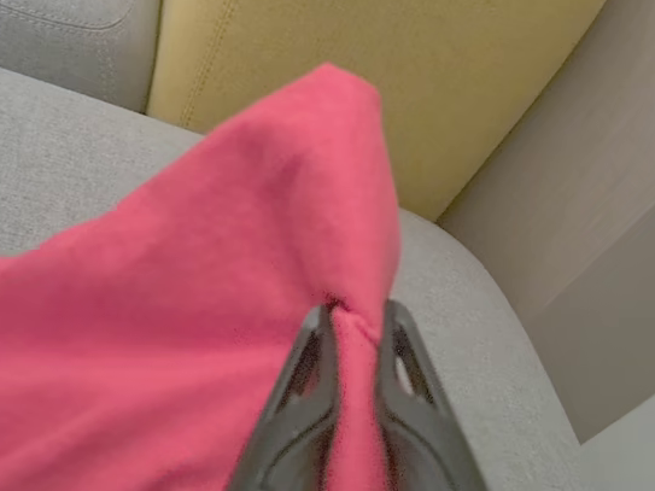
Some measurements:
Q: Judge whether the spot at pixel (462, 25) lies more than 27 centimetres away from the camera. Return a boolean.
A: true
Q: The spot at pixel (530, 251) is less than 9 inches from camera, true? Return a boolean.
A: false
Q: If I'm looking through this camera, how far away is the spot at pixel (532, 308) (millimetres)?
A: 480 millimetres
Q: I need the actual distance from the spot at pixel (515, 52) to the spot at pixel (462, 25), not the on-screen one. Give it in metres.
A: 0.053 metres
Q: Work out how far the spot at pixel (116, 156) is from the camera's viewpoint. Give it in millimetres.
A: 339 millimetres
